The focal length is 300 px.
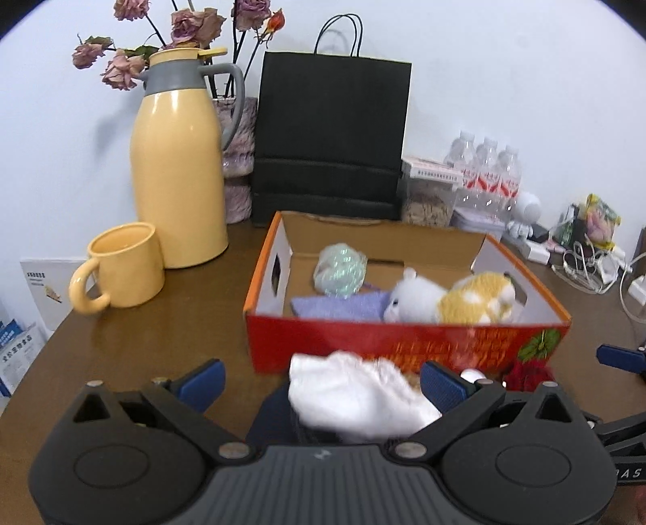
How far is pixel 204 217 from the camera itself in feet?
1.264

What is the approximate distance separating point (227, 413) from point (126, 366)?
0.122m

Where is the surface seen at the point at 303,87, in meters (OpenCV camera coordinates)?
(-0.033, -0.339, 0.415)

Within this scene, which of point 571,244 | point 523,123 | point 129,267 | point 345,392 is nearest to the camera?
point 345,392

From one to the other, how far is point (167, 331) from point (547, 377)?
1.288 ft

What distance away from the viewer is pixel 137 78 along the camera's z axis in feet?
0.954

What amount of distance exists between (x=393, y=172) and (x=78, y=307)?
1.669ft

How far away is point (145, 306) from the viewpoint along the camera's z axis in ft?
1.054

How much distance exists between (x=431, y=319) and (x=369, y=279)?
0.157 meters

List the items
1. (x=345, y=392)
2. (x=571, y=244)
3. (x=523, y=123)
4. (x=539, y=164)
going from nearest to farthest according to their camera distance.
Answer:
1. (x=345, y=392)
2. (x=523, y=123)
3. (x=539, y=164)
4. (x=571, y=244)

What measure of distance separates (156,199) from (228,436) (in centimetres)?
37.0

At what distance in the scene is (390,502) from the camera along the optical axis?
0.043 m

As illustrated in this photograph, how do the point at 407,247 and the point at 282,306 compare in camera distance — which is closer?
the point at 282,306

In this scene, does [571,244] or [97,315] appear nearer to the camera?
[97,315]

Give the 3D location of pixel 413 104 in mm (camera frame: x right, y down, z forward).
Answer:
(185, -385, 511)

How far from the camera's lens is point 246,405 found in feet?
0.754

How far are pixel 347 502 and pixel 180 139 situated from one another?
0.396 m

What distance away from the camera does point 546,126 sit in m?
0.499

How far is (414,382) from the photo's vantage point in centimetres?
24.8

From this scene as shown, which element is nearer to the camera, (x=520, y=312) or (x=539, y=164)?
(x=520, y=312)

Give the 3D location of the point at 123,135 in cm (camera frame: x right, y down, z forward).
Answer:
(-46.7, -36.6, 51.6)

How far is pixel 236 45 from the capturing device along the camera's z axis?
0.331m

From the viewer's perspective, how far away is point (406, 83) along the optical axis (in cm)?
39.4
